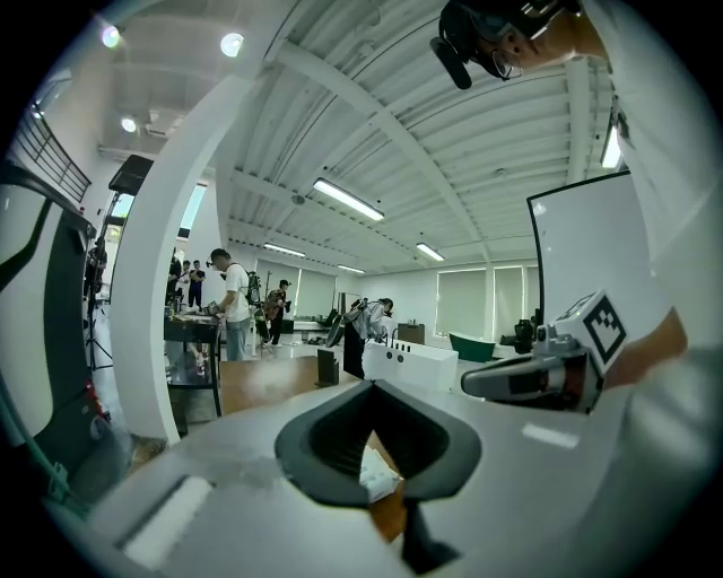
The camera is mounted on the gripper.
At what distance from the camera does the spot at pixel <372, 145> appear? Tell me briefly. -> Depth: 1.56 m.
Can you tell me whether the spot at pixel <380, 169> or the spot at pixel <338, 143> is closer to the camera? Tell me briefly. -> Looks like the spot at pixel <338, 143>.
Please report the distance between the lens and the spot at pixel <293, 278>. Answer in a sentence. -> That's 5.13 m.
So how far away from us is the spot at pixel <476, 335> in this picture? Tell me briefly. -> Maybe 3.92 m.
